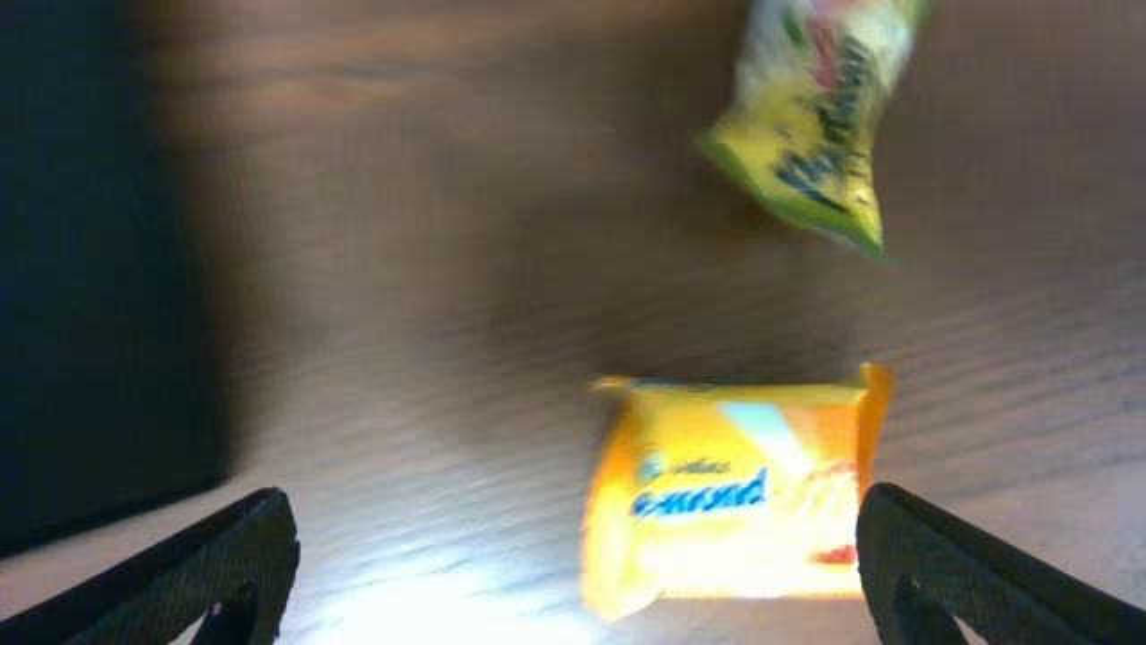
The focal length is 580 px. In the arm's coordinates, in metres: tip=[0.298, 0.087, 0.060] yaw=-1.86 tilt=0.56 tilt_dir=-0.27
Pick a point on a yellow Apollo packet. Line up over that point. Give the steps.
Yellow Apollo packet: at (735, 477)
Spot straight below the gripper: (571, 474)
Error right in the image: about 0.040 m
Error up in the image: about 0.002 m
Image right, in the arm's axes = (cos(yaw), sin(yaw)) = (cos(-1.86), sin(-1.86)) = (-0.285, -0.958)
Image up, in the arm's axes = (-sin(yaw), cos(yaw)) = (0.958, -0.285)
Move = error right * image right + error up * image up = 0.040 * (-0.285, -0.958) + 0.002 * (0.958, -0.285) = (-0.009, -0.039) m
Goal = tip + move = (0.298, 0.087) + (-0.009, -0.039) = (0.289, 0.048) m
Distance to move = sqrt((-0.009)^2 + (-0.039)^2) = 0.040 m
Lined up before the move (within 0.02 m)? 0.040 >= 0.02, so no
